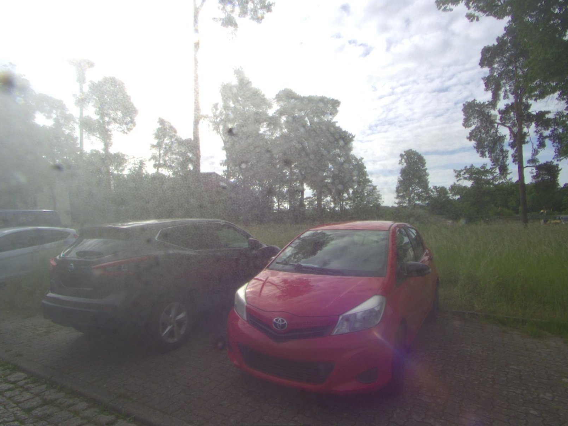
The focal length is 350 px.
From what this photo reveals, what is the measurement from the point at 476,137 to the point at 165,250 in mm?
45268

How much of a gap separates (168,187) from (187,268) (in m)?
71.0

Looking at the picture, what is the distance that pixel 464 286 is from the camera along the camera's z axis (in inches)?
244

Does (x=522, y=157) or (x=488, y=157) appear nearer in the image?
(x=522, y=157)

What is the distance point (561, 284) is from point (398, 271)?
12.3ft

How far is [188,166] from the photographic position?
69748 mm

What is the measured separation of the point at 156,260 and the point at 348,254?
2.65 meters

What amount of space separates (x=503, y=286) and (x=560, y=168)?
3801cm

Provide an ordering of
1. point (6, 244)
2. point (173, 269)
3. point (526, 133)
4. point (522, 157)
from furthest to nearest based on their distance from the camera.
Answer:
1. point (526, 133)
2. point (522, 157)
3. point (6, 244)
4. point (173, 269)

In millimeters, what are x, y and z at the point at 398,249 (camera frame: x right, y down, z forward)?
(1227, 375, 3792)

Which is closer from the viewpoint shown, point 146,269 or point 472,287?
point 146,269

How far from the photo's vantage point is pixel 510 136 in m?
39.9

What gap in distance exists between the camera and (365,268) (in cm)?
526

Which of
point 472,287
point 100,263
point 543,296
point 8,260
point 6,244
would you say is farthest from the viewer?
point 6,244

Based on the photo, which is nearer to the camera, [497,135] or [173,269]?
[173,269]

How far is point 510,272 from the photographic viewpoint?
5955 millimetres

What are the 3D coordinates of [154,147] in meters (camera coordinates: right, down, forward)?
(-26.70, -12.93, 70.94)

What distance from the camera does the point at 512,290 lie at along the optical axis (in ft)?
18.6

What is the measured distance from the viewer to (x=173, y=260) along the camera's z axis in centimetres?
426

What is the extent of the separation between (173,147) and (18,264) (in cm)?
6402

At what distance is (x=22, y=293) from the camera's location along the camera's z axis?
6797mm

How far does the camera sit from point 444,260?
7241 millimetres

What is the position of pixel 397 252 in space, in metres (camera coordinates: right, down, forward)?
(1.20, 0.40, 3.74)
